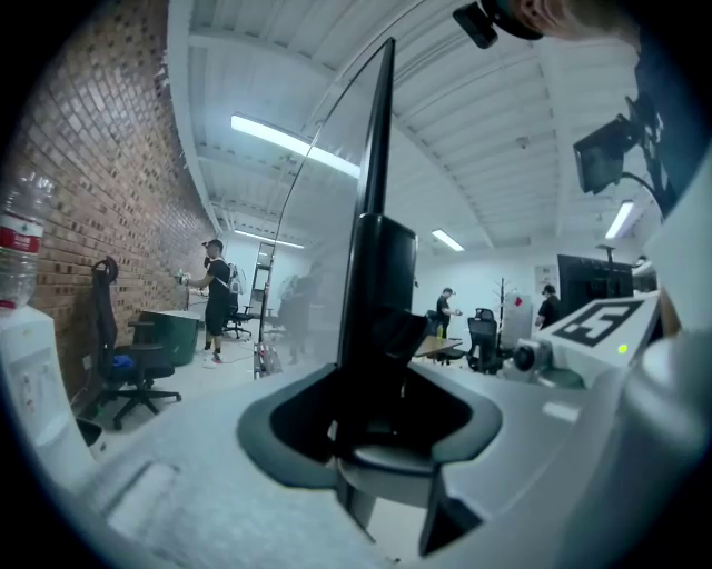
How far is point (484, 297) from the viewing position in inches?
111.61

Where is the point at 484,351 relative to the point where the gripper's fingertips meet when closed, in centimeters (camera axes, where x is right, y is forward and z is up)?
(133.2, 137.8, -68.2)

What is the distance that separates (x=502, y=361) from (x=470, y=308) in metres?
1.781

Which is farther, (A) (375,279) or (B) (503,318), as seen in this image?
(B) (503,318)

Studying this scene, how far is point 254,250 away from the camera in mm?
3592

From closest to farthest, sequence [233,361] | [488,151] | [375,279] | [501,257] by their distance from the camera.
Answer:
[375,279]
[488,151]
[233,361]
[501,257]

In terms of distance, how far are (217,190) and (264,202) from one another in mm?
919

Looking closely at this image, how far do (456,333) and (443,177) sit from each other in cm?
291.0

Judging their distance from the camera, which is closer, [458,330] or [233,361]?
[233,361]

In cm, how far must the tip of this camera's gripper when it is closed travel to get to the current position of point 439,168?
203.1

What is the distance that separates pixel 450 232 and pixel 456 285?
3.705 feet

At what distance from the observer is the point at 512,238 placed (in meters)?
2.584

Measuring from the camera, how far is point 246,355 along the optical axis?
1882mm

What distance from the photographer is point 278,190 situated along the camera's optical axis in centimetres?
234.7

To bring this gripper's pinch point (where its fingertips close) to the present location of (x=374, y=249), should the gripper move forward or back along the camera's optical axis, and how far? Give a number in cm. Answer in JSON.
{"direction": "back", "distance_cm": 2.6}

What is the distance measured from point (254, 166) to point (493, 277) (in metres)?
4.340

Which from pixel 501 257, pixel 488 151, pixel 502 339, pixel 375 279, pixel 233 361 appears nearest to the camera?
pixel 375 279

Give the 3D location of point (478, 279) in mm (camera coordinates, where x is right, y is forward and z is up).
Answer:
(2418, 2993, 85)

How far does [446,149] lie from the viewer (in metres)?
1.305

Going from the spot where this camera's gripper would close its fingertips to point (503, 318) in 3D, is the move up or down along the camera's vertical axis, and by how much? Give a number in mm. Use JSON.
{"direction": "down", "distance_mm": 515}

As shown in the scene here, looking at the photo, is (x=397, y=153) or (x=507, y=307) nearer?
(x=397, y=153)

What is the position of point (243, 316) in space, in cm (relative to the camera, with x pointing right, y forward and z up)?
(-209.3, 262.1, -58.4)

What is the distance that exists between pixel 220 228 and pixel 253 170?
2.469m

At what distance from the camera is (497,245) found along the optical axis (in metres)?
2.810

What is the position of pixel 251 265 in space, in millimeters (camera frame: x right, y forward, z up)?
(-2553, 3553, 442)

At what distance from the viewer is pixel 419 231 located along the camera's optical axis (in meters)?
3.250

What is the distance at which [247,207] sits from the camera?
2831mm
